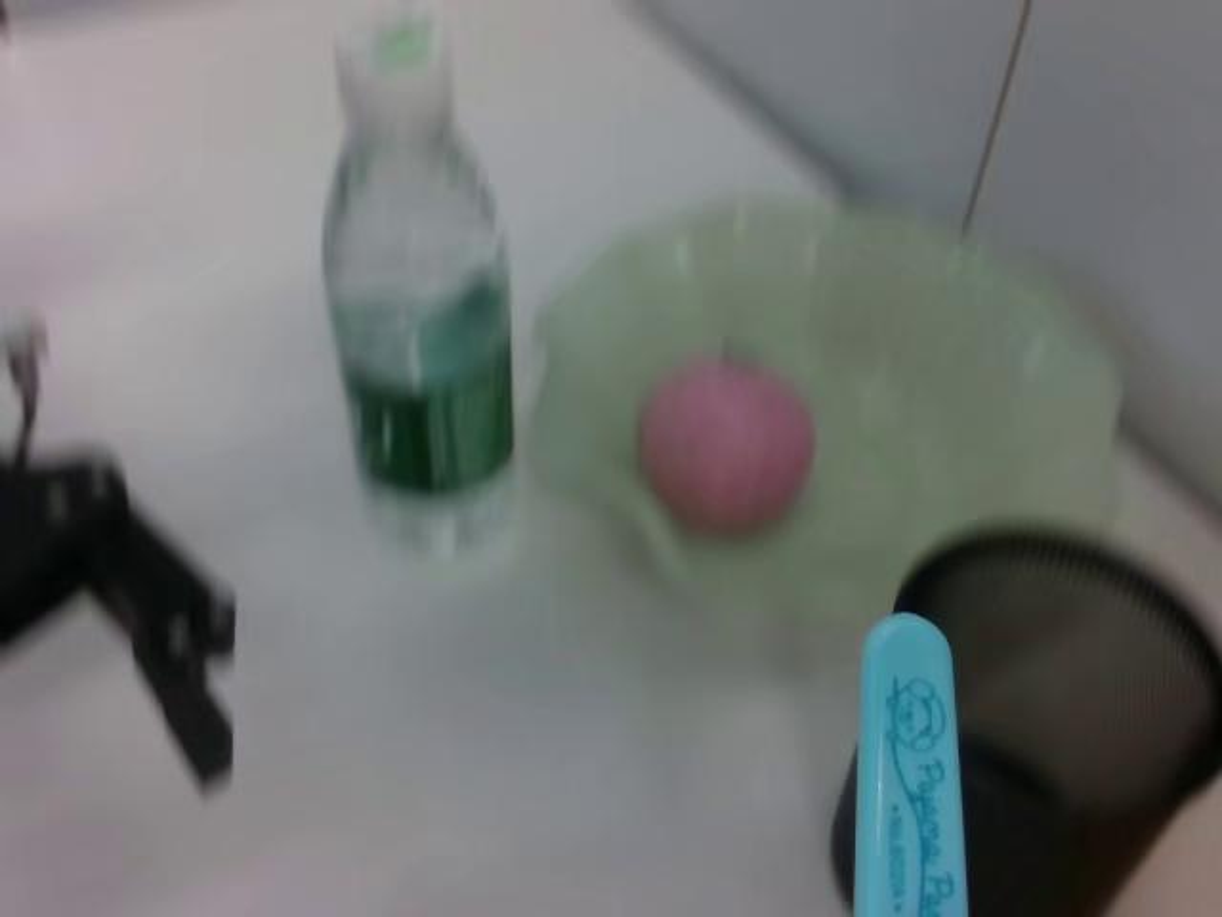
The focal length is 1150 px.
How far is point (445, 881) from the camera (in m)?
0.345
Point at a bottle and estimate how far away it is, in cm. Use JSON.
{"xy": [413, 243], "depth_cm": 34.9}
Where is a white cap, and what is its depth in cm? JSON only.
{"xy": [392, 65], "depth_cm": 31.7}
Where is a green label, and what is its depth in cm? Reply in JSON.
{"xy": [440, 440], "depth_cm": 39.3}
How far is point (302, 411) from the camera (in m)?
0.482
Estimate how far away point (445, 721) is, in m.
0.383
